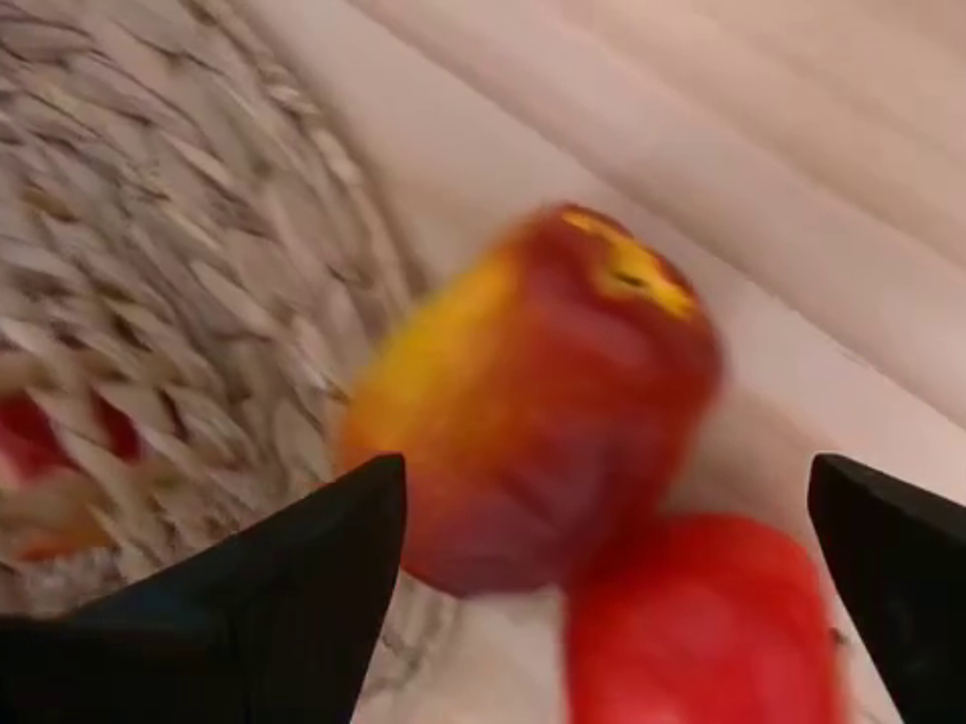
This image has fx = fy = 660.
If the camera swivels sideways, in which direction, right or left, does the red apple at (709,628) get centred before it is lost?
right

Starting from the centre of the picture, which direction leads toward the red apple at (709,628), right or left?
right

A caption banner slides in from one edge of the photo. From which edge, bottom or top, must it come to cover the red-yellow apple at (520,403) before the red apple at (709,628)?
top

